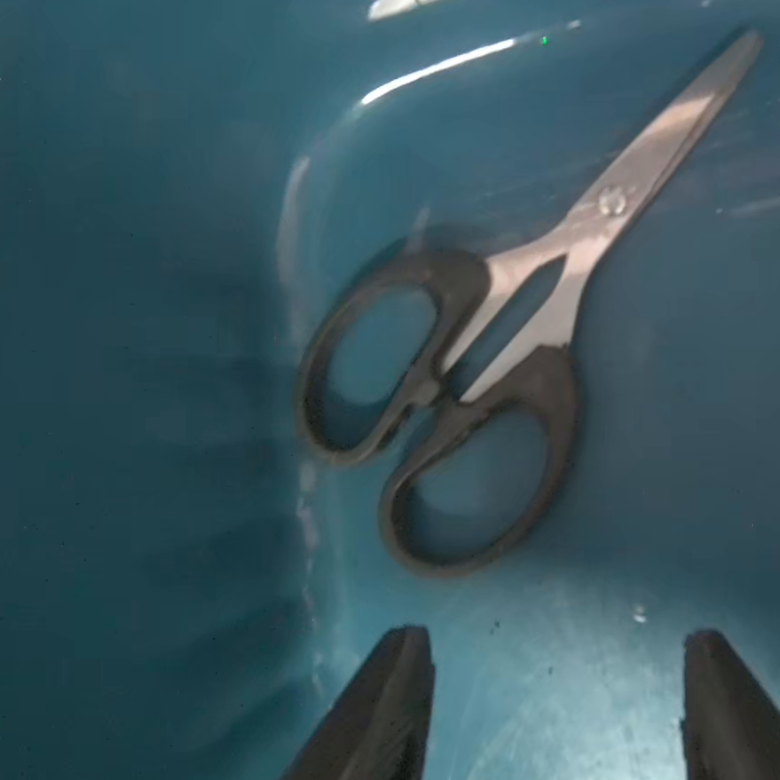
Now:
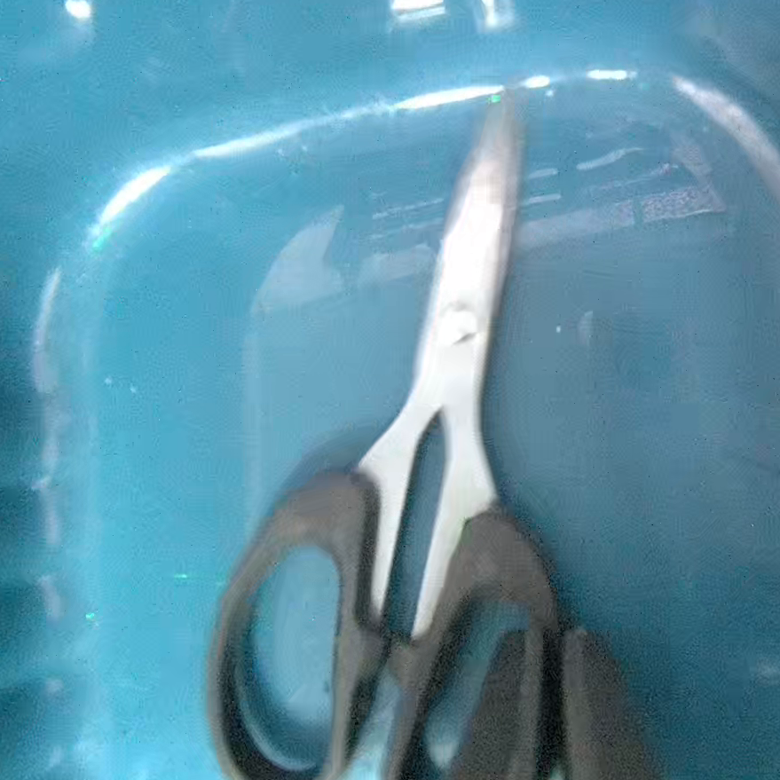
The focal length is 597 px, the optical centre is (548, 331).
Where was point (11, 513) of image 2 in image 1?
[269, 385]
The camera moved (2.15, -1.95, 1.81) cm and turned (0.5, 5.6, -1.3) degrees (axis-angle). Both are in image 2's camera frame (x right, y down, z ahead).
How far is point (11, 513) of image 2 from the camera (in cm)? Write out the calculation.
In image 1: (269, 385)
Lens distortion: small, but non-square pixels can throw off triangulation
Depth ≈ 10.6 cm
